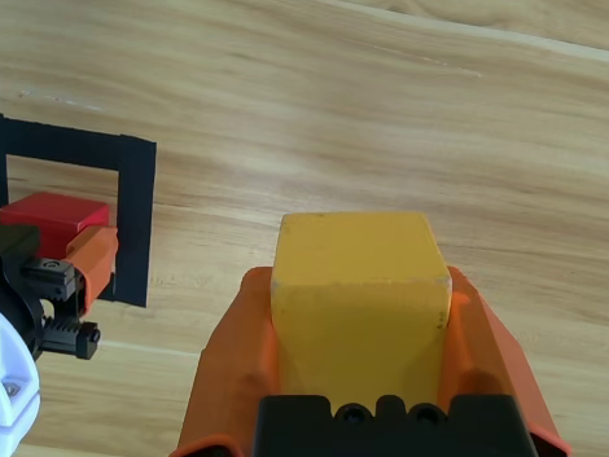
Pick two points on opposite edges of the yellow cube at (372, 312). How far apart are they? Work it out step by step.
Physical size ≈ 4.0 cm
Endpoints: (272, 312), (447, 312)
Apparent size = 447 - 272 = 175 px
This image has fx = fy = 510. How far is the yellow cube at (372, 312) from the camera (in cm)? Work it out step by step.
Distance from the camera = focal length × physical size / apparent size = 510 × 4.0 / 175 = 11.7 cm
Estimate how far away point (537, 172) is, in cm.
28.9
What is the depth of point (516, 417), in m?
0.079
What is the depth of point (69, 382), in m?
0.332
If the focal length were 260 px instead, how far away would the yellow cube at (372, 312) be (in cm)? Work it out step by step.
Distance from the camera = focal length × physical size / apparent size = 260 × 4.0 / 175 = 5.9 cm
